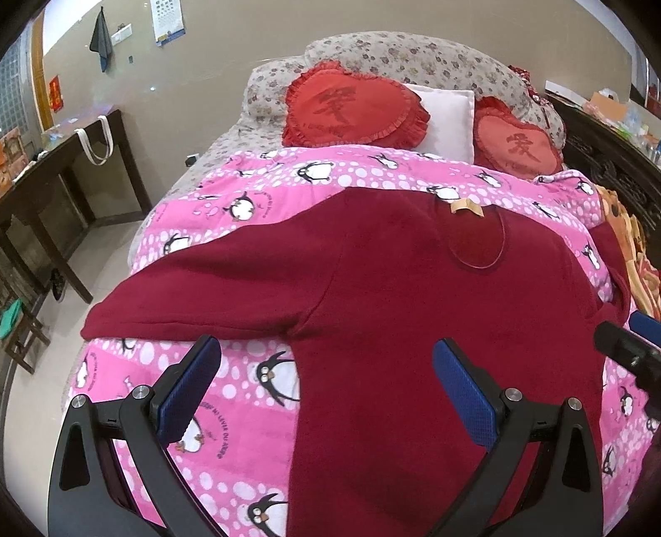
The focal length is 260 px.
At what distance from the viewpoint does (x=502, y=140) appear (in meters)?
0.651

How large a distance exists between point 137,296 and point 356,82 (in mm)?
729

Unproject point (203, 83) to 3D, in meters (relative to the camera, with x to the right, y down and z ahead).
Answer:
(-0.634, -0.931, 0.924)

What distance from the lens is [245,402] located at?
7.82 inches

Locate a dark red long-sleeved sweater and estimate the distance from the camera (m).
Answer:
(412, 298), 0.247 m

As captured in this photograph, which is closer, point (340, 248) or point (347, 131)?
point (340, 248)

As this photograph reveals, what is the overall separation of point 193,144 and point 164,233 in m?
1.182

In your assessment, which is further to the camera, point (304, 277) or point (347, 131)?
point (347, 131)

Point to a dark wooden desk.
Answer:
[47, 182]

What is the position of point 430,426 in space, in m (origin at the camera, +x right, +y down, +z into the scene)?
(0.084, 0.131, 0.173)

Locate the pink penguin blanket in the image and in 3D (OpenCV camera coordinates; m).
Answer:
(246, 398), at (-0.075, 0.117, 0.201)

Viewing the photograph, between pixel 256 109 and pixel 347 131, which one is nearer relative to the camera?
pixel 347 131

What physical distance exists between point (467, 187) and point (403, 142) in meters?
0.329

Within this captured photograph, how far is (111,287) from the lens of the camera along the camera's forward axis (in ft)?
3.461

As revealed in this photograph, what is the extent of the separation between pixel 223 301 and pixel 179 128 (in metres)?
1.383

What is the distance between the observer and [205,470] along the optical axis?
0.150m

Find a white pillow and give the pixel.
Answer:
[448, 117]

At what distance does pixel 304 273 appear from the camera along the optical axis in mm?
262

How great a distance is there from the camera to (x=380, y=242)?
0.276 metres

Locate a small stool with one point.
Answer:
(16, 327)

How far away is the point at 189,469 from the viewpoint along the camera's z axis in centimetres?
14.6

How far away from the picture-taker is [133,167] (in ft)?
3.960
